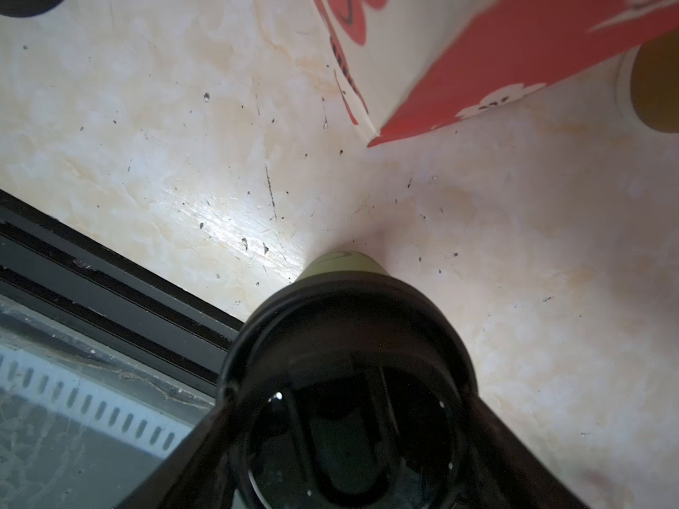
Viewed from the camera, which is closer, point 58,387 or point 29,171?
point 29,171

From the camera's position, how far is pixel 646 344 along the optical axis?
0.22m

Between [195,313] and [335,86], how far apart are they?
0.18 m

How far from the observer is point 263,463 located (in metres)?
0.09

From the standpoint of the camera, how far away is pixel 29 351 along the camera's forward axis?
21.8 centimetres

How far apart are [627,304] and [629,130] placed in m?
0.12

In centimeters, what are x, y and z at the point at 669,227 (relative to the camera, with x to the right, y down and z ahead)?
(24.1, -1.8, 19.9)

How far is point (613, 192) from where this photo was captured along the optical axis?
0.632 ft

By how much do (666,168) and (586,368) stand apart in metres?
0.15

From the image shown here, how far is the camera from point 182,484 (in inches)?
2.54

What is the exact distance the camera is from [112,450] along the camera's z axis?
242 millimetres

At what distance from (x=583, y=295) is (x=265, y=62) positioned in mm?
274

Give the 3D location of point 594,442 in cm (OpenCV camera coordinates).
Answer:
(22.3, 15.3, 24.9)

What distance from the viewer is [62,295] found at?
215 mm

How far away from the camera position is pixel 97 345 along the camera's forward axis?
0.717 feet

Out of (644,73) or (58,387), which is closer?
(644,73)

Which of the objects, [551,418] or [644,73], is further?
[551,418]
